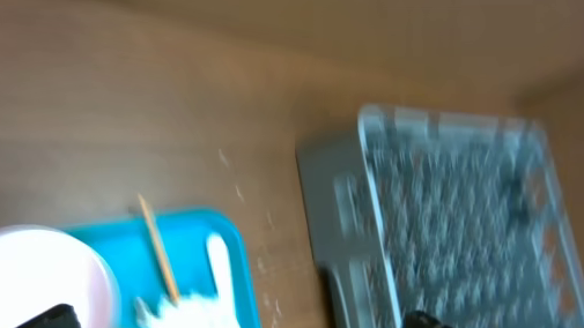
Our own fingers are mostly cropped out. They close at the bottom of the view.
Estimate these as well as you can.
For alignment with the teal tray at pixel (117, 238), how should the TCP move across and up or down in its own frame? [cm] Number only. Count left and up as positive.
[+11.6, -12.3]
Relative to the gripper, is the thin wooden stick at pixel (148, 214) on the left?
Yes
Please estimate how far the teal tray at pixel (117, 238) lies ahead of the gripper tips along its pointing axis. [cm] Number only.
22.7
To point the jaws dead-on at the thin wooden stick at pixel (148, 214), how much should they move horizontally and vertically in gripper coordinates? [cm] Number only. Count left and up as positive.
[+9.2, -11.3]
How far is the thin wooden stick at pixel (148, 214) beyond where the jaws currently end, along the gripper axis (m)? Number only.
0.255
